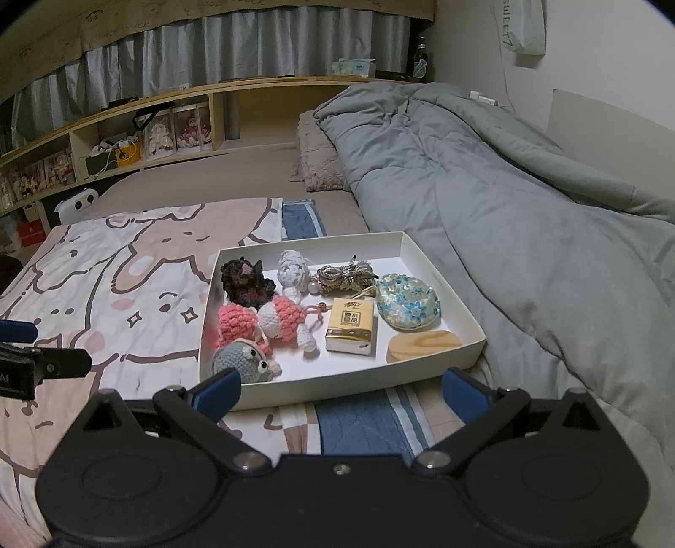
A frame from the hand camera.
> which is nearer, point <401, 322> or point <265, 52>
Of point <401, 322> and point <265, 52>, the one in front from the camera's view is point <401, 322>.
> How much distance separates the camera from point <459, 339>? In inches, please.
The camera sees point <459, 339> at a depth of 14.2 inches.
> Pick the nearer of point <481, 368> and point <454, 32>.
Checking point <481, 368> against point <454, 32>, the one with less depth is point <481, 368>.
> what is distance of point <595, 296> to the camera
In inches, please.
Along the camera's viewing axis, point <595, 296> is 10.2 inches out.
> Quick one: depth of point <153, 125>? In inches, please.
The distance from the camera to point <153, 125> is 40.4 inches.
